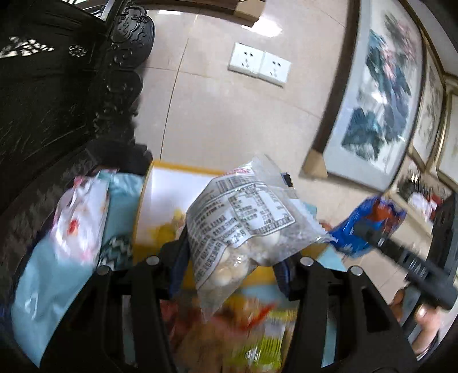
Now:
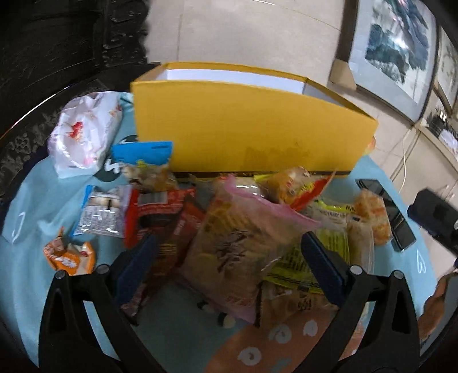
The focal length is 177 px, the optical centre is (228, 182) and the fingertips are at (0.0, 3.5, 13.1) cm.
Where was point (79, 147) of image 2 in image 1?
[77, 245]
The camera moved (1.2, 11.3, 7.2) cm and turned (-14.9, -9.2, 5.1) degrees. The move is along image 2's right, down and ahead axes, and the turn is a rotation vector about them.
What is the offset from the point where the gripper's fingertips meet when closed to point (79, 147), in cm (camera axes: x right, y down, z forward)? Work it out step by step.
Match in image 1: (77, 245)
Lens distortion: too large to triangulate
Estimated depth ≈ 18.2 cm
Right of the camera ≈ -21.5 cm
Down from the camera ≈ -5.0 cm
Offset = (right, down, depth) - fingertips = (-21.5, -5.0, 18.2) - (0.0, 3.5, 13.1) = (-21.5, -8.5, 5.1) cm
Between the fingers? no
